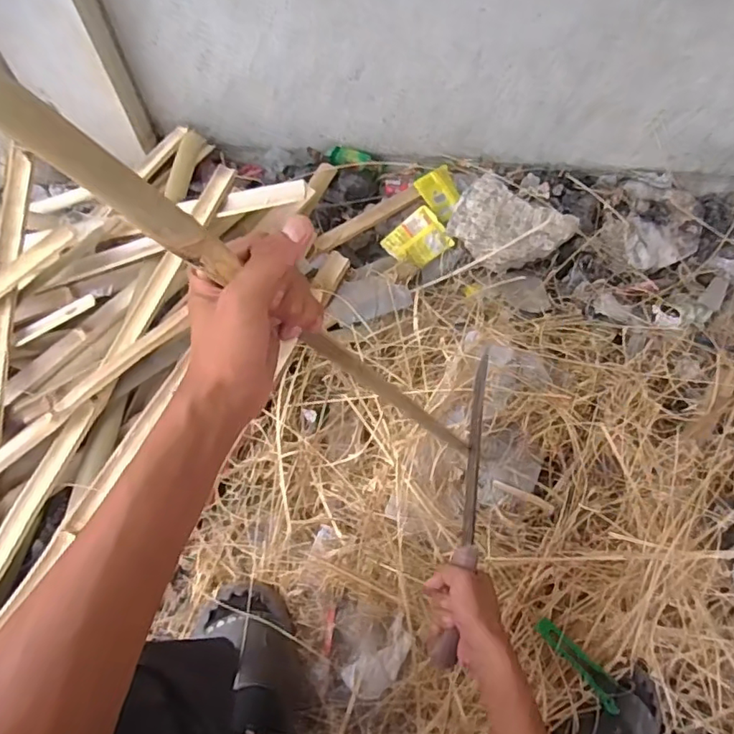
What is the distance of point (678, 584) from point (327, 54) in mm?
1039

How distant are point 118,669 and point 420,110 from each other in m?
1.06

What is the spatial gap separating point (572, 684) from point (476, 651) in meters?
0.24

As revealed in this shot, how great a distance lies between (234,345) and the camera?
0.35m

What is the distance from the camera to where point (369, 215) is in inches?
44.59

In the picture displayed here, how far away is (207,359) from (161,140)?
98.6 cm

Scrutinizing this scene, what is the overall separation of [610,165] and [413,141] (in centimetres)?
41.9

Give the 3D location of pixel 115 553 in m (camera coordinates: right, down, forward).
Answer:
(-0.133, 0.103, 0.317)

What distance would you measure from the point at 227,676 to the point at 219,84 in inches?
39.31

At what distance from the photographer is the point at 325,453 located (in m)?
0.92

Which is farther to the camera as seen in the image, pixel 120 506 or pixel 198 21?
pixel 198 21

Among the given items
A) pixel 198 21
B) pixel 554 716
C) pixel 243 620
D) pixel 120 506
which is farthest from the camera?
pixel 198 21

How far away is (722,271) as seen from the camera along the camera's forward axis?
1076 mm

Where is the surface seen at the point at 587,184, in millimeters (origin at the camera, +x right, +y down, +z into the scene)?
(478, -386, 1150)

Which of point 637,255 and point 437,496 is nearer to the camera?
point 437,496

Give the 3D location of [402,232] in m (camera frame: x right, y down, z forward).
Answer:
(0.082, -0.263, 1.116)

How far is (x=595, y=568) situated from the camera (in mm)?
720

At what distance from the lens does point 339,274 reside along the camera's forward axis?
1048 mm

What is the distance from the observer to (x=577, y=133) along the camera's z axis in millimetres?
1089

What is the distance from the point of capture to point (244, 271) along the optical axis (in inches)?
13.46

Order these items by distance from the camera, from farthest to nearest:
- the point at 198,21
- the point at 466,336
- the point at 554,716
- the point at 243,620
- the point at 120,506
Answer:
the point at 198,21 > the point at 466,336 > the point at 243,620 > the point at 554,716 > the point at 120,506

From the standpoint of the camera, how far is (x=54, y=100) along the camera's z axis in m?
1.06
